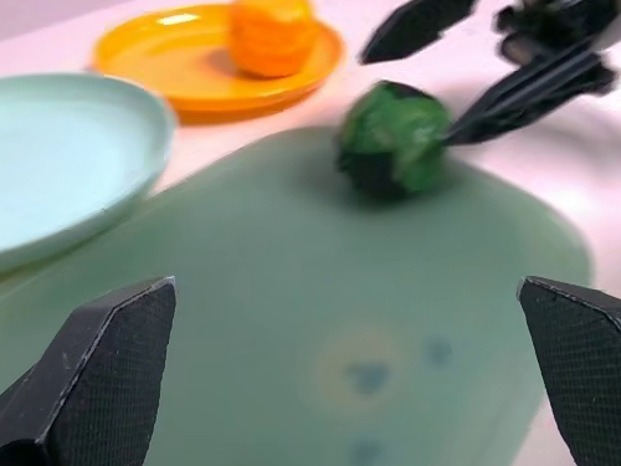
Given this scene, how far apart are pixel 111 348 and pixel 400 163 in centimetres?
19.3

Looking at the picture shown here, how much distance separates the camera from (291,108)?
0.358 meters

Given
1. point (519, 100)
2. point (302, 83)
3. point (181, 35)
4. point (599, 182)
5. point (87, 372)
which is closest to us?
point (87, 372)

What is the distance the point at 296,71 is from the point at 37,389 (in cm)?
36.5

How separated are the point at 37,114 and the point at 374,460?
0.314 meters

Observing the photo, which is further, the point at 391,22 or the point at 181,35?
the point at 181,35

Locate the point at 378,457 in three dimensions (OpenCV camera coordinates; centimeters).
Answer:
(2.3, 7.6, 16.3)

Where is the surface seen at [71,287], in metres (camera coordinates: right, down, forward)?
(-0.109, 0.025, 0.220)

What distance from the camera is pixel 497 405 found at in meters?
0.179

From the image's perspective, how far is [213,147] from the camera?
1.048 ft

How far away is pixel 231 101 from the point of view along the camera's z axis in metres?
0.339

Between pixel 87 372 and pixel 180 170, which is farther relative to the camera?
pixel 180 170

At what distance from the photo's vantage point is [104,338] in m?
0.070

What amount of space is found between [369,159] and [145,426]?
190 mm

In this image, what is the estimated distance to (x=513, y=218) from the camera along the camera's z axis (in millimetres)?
261

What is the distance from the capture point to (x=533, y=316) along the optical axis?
9.7cm

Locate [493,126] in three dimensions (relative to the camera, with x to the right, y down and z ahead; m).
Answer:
(0.090, -0.052, 0.244)

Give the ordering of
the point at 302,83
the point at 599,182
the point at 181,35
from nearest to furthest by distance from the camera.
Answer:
the point at 599,182, the point at 302,83, the point at 181,35

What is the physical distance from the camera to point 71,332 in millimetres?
70

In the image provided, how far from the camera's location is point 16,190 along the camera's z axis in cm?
27.6

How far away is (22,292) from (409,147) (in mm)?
191

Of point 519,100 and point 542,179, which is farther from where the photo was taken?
point 542,179

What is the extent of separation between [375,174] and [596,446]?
187 mm
